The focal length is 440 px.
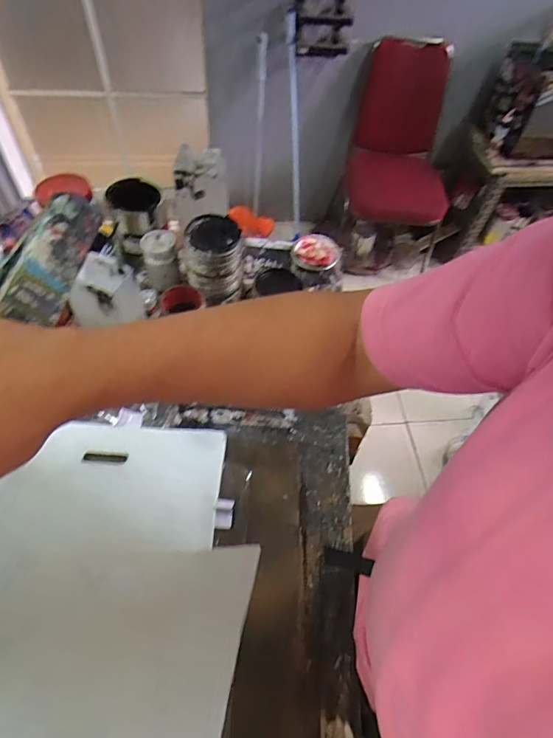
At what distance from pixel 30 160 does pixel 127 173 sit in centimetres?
45.7

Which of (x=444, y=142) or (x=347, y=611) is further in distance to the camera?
(x=444, y=142)

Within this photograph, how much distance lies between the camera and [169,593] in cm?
51.7

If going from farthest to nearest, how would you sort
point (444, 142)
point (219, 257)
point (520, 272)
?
point (444, 142)
point (219, 257)
point (520, 272)

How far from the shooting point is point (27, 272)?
30.3 cm

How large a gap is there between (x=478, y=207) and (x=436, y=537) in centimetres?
214.5

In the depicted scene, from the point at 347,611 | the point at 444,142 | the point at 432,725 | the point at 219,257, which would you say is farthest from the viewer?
the point at 444,142

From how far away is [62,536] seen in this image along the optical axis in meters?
0.629

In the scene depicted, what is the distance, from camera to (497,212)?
6.680 feet

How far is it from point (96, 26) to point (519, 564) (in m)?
2.241

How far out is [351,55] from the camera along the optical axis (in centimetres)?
183.1

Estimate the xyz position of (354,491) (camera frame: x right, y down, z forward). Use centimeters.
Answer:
(28.3, 44.6, 158.6)

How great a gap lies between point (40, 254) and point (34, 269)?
1.5 cm

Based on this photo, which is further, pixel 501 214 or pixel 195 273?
pixel 501 214

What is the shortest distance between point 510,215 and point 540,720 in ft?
7.586

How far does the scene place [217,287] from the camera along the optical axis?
83.8 cm

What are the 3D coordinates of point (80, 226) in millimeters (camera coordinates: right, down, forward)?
(-160, -116, 355)

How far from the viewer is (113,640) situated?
0.501m

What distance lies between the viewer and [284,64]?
1736 millimetres

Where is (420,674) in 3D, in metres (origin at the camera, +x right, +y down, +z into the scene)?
(0.103, 0.218, 0.312)

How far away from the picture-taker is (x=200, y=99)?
1935 millimetres

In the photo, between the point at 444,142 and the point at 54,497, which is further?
the point at 444,142

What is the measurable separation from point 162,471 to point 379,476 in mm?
1100
